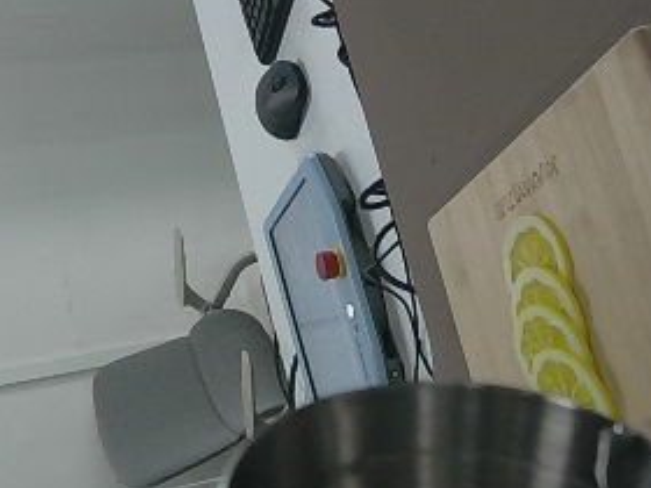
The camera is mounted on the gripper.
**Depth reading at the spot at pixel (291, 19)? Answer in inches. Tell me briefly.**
The spot at pixel (291, 19) sits 47 inches from the camera.

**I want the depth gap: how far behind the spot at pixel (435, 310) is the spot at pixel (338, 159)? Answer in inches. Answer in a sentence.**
The additional distance from the camera to the spot at pixel (338, 159), beyond the spot at pixel (435, 310), is 16 inches.

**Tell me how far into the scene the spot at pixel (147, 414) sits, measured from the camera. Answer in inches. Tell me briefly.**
The spot at pixel (147, 414) sits 95 inches from the camera.

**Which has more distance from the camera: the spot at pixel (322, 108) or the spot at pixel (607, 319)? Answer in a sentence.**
Of the pair the spot at pixel (607, 319) and the spot at pixel (322, 108), the one farther out is the spot at pixel (322, 108).

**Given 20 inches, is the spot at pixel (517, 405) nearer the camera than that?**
yes

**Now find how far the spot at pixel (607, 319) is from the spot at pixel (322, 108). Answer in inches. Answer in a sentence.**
The segment joining the spot at pixel (322, 108) and the spot at pixel (607, 319) has a length of 27 inches.

